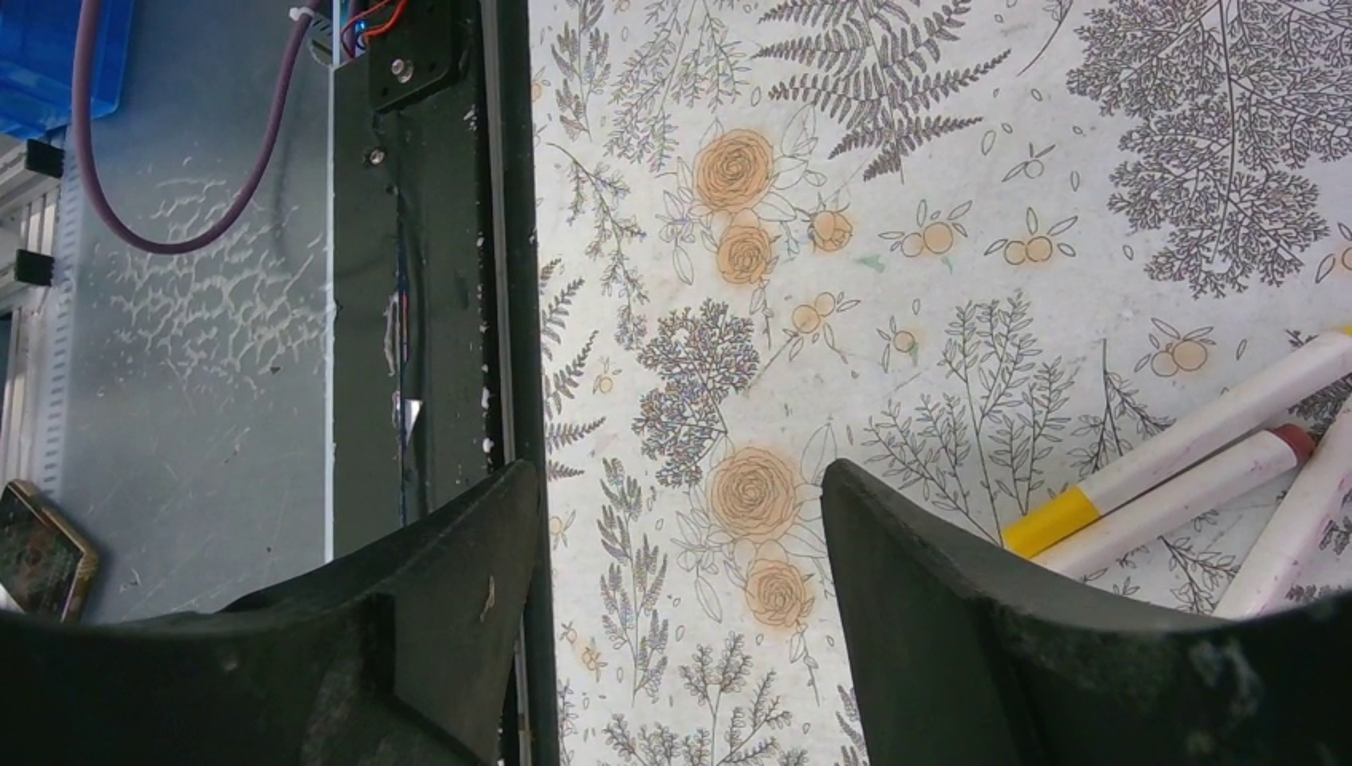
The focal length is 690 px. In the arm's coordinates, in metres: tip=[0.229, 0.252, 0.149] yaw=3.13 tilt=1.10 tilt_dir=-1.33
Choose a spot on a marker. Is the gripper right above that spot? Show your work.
Marker: pixel (1316, 363)
Spot straight below the gripper: (846, 489)
Offset right in the image: about 0.148 m
Offset up in the image: about 0.036 m
Image right, in the arm's axes = (cos(yaw), sin(yaw)) = (cos(3.13), sin(3.13)) = (-1.000, 0.012)
Image up, in the arm's axes = (-sin(yaw), cos(yaw)) = (-0.012, -1.000)
Move = offset right * image right + offset up * image up = 0.148 * (-1.000, 0.012) + 0.036 * (-0.012, -1.000) = (-0.148, -0.034) m
Goal = tip + move = (0.229, 0.252) + (-0.148, -0.034) = (0.081, 0.218) m
Length of the move = sqrt((-0.148)^2 + (-0.034)^2) = 0.152 m
Lined up (within 0.02 m)? 0.152 >= 0.02, so no
